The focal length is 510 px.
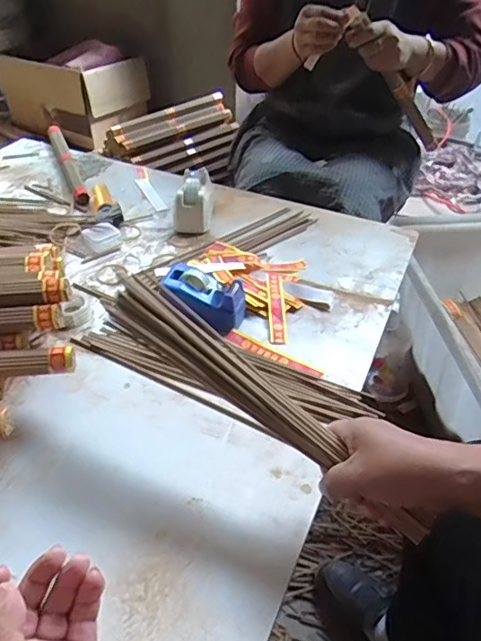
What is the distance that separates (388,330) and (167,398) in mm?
655

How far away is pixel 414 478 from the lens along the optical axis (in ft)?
1.162

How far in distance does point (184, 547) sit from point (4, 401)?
24.9 cm

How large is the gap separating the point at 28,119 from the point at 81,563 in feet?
7.060

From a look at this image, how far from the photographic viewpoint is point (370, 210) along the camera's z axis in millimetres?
886

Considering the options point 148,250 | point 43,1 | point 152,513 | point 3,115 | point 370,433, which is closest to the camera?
point 370,433

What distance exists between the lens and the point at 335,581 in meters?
0.789

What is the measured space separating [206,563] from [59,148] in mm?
820

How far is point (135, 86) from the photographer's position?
6.401 feet

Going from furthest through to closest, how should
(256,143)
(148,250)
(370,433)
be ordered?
(256,143), (148,250), (370,433)

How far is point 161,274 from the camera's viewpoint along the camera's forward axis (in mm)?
654

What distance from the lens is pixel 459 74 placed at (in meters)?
0.919

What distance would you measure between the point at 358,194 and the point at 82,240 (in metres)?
0.464

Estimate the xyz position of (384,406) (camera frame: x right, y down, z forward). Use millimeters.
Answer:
(301, 179, 1071)

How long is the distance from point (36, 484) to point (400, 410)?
0.780 meters

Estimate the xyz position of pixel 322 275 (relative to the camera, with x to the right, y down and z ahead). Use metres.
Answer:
(0.113, -0.062, 0.705)

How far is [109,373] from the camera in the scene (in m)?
0.564

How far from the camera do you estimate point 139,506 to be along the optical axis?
44.5cm

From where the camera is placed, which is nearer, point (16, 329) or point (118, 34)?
point (16, 329)

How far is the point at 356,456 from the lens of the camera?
1.233 ft

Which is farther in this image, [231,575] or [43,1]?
[43,1]

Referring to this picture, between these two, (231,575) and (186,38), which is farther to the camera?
(186,38)

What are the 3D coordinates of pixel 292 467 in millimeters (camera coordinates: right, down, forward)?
(49, 136, 476)
